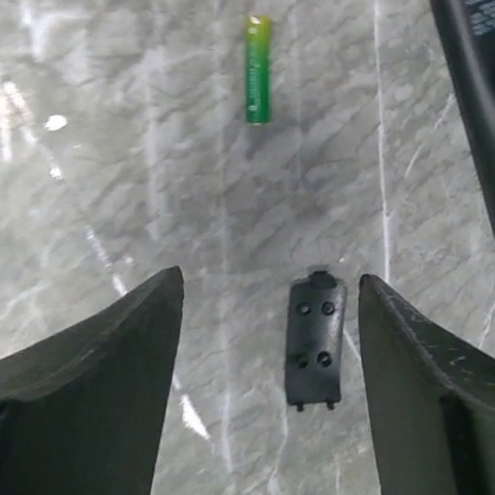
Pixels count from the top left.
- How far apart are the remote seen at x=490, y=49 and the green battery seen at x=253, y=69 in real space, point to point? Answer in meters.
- 0.109 meters
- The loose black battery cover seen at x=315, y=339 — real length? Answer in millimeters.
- 64 millimeters
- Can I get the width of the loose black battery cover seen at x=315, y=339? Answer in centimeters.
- 2.7 centimeters
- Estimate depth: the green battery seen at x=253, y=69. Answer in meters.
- 0.224 meters
